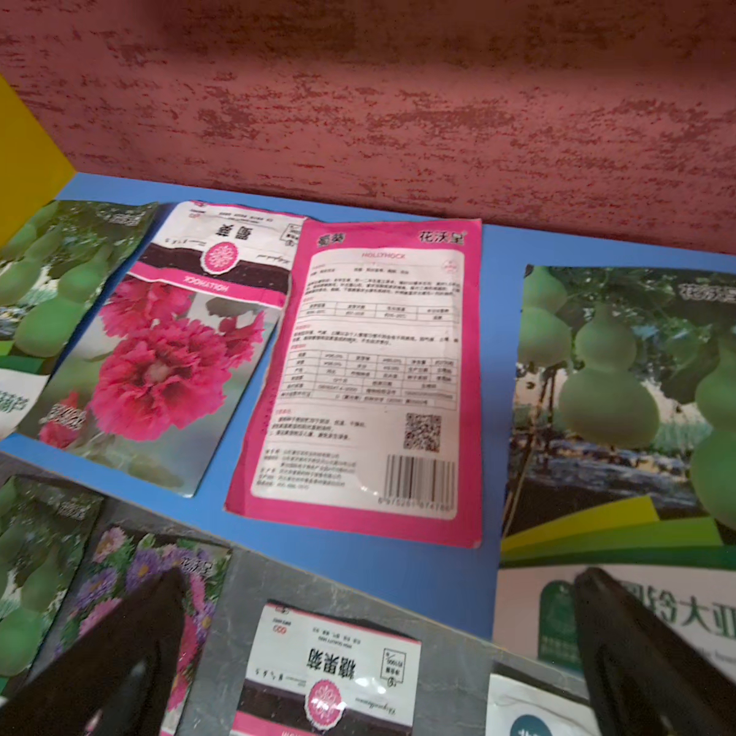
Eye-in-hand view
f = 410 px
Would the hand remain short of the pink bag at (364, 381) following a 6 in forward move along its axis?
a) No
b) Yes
a) No
